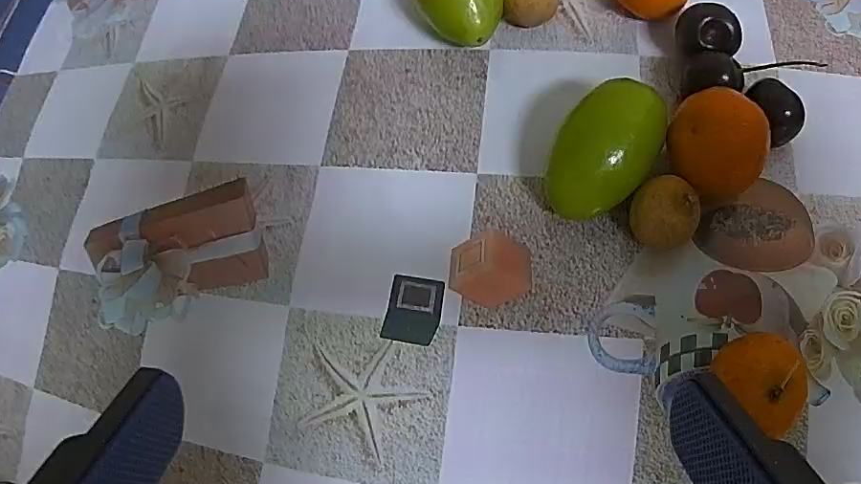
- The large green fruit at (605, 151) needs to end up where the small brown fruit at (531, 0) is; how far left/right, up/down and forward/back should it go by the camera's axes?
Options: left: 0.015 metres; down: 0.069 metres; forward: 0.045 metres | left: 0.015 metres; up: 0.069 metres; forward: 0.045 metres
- left: 0.015 metres; up: 0.069 metres; forward: 0.045 metres
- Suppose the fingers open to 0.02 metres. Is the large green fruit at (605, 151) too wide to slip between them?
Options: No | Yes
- Yes
